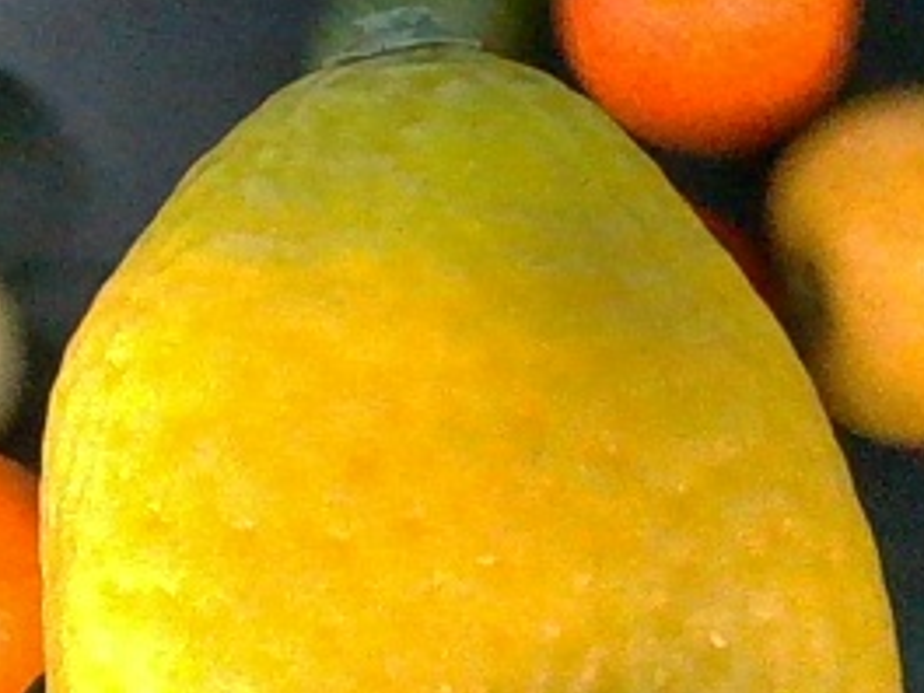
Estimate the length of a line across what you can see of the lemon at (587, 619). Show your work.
Physical size ≈ 4.4 cm
Opposite edges: (47, 619), (894, 619)
Size in pixels = 894 − 47 = 847 px
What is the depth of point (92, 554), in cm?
7.1
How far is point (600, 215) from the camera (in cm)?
7.8
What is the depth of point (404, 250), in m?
0.073
